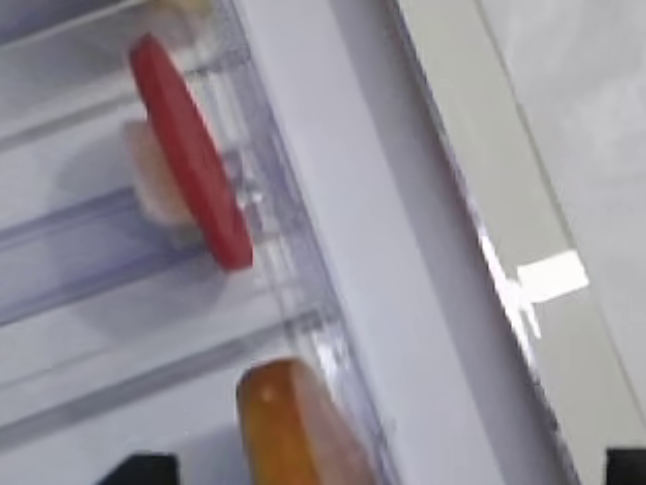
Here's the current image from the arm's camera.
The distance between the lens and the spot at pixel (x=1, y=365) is 38.8 centimetres.
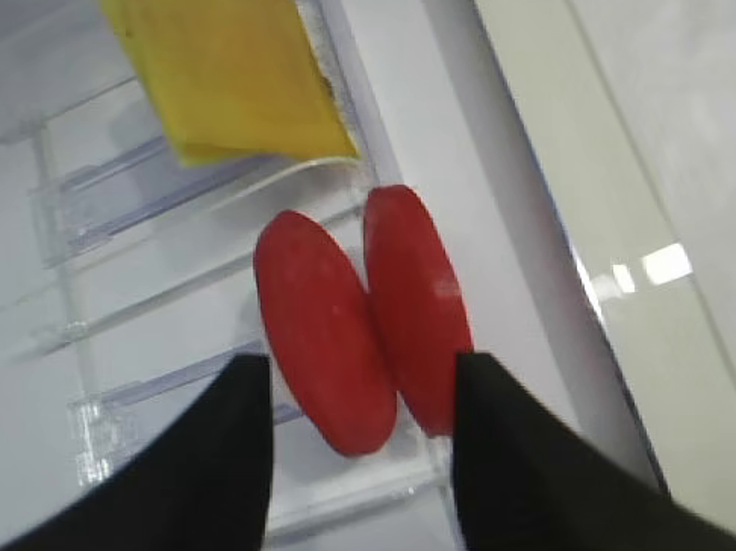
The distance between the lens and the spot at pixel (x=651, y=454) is 25.5 centimetres.
